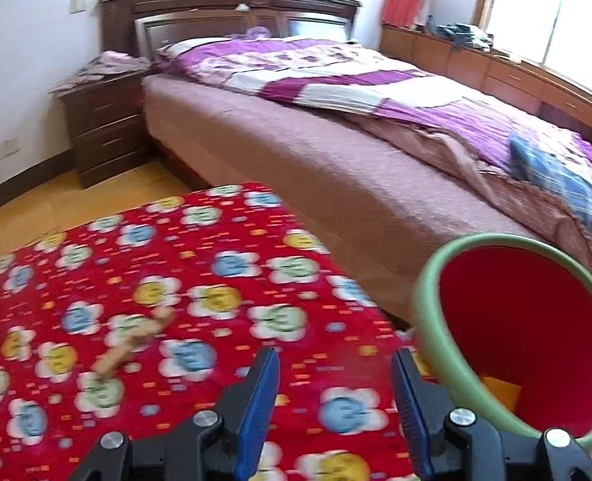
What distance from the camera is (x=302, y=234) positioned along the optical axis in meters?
0.325

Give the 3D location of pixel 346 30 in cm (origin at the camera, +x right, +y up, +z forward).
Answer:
(36.6, 182.6, 239.6)

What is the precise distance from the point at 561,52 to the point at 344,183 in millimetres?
3072

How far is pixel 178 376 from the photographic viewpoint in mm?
199

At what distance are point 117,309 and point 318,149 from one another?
0.637m

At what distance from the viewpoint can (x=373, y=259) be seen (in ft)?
2.340

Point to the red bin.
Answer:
(525, 346)

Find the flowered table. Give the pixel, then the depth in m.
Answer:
[76, 293], 0.246 m

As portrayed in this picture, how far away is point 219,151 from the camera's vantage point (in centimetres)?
103.9

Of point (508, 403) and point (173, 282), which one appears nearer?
point (173, 282)

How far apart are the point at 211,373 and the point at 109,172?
163.7 centimetres

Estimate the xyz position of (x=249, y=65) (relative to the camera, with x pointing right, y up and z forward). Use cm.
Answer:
(-23.9, 81.9, 137.8)

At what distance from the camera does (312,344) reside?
223 millimetres

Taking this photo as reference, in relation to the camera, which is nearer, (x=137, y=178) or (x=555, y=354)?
(x=555, y=354)

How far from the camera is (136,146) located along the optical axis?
1.523m

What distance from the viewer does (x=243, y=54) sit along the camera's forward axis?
1.455 meters

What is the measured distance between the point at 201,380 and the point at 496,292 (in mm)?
325

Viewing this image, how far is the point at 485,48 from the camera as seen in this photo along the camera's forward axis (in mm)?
2235

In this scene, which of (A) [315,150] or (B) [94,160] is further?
(B) [94,160]
